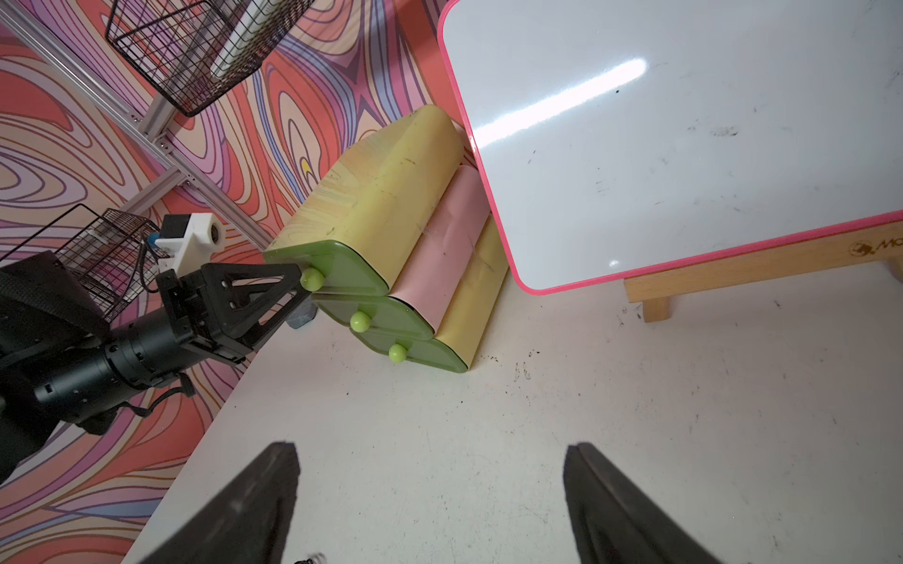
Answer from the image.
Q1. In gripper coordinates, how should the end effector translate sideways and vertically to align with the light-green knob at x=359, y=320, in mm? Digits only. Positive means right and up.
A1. [-93, -117]

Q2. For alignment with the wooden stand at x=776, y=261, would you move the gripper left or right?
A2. right

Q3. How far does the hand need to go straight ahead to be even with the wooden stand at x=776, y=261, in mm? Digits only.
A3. 157

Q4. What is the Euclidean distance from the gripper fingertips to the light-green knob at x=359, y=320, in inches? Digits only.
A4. 11.5

